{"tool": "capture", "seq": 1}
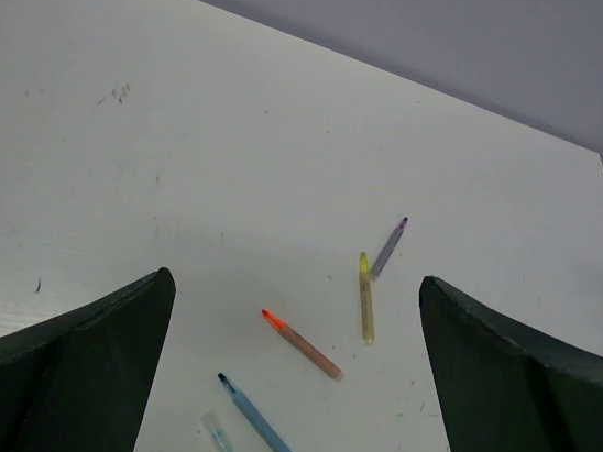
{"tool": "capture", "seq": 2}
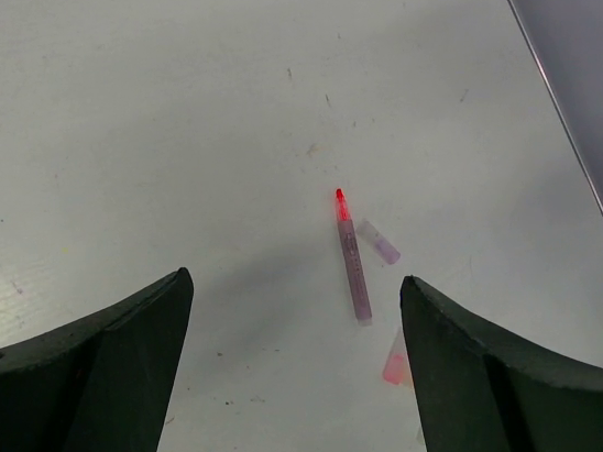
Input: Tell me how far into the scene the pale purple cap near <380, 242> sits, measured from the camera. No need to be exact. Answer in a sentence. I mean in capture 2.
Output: The camera is 34 cm from the pale purple cap near <380, 242>.
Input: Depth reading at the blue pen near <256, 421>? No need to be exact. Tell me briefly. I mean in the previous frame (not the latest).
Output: Depth: 39 cm.
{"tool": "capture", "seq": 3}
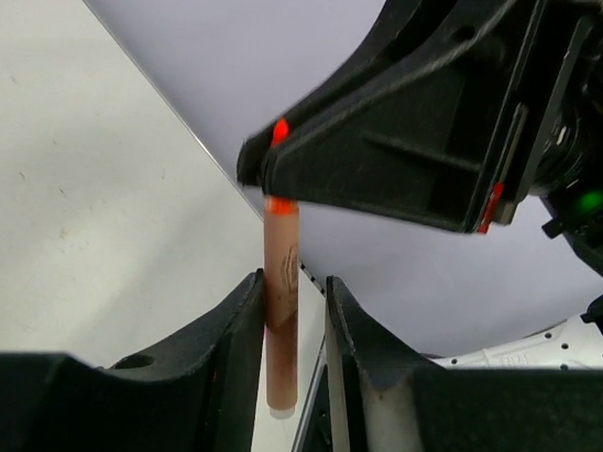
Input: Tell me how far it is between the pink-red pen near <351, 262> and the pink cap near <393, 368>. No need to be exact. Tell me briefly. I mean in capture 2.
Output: Best guess: 9 cm.
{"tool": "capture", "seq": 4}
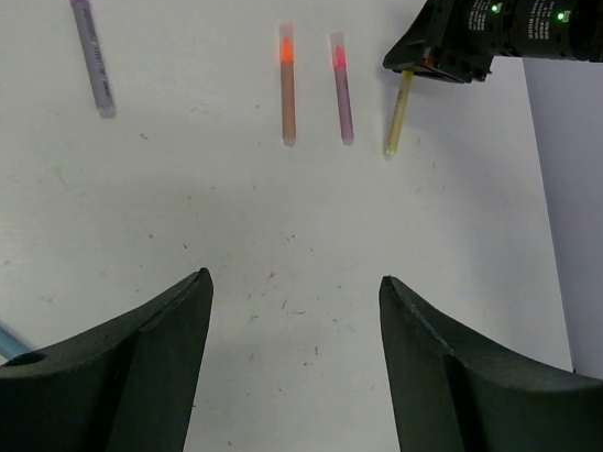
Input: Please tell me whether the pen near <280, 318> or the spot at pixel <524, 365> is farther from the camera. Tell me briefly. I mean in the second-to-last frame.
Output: Farther: the spot at pixel <524, 365>
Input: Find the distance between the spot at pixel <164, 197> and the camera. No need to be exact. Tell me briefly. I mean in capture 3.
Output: Estimated at 54 cm.
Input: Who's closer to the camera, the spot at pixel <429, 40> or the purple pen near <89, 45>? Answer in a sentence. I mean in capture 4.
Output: The purple pen near <89, 45> is the nearer one.
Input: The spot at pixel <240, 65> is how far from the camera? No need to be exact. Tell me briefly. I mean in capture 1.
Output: Roughly 54 cm from the viewpoint.
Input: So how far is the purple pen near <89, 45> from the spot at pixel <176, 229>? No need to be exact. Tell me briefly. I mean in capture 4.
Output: roughly 14 cm
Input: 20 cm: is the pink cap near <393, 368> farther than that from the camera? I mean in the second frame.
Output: yes
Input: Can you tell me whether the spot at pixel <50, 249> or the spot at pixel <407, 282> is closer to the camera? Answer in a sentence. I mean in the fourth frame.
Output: Pretty sure it's the spot at pixel <50, 249>.
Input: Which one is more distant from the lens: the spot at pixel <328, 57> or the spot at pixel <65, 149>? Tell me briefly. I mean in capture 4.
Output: Probably the spot at pixel <328, 57>.
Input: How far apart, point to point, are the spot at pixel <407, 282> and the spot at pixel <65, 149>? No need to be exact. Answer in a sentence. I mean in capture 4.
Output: That's roughly 34 cm.
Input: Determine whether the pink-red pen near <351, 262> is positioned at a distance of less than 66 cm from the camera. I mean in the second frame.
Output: yes
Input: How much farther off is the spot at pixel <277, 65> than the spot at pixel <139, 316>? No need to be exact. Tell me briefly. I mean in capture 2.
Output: 23 cm, approximately.
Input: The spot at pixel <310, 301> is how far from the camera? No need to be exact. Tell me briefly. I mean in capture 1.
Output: Somewhere near 46 cm.
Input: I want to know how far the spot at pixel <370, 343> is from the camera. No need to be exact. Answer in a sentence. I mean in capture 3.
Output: The camera is 9 cm from the spot at pixel <370, 343>.
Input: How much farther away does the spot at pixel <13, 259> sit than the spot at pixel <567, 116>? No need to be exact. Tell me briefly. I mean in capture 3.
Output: Something like 17 cm.
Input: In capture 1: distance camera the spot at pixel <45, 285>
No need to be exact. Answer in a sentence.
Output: The depth is 37 cm.
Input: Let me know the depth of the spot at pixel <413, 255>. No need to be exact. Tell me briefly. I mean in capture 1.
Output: Roughly 54 cm.
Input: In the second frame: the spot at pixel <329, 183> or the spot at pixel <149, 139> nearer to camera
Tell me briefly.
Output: Looks like the spot at pixel <149, 139>.
